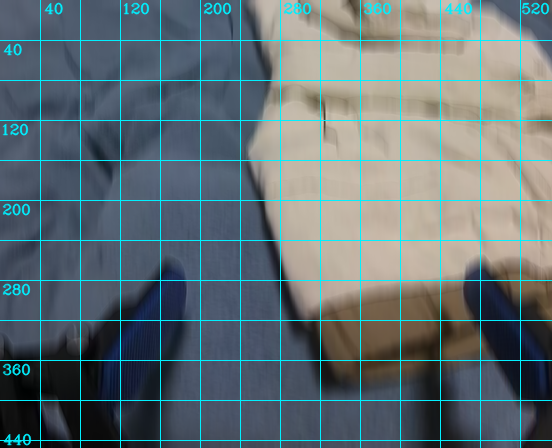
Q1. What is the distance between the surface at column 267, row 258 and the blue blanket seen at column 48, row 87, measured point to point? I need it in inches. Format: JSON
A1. {"answer_in": 16.2}

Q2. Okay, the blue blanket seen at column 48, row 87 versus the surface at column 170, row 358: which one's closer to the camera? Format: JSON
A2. {"answer": "surface at column 170, row 358"}

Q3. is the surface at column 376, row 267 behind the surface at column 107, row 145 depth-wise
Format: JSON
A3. {"answer": false}

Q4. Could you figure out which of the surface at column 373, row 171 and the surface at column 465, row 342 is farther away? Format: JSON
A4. {"answer": "surface at column 373, row 171"}

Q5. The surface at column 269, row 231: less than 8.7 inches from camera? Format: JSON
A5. {"answer": true}

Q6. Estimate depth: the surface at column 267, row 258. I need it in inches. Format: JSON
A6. {"answer_in": 5.8}

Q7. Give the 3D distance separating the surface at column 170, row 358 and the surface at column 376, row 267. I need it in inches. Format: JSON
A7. {"answer_in": 3.4}

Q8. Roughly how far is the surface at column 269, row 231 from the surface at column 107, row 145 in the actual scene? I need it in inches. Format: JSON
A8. {"answer_in": 9.4}

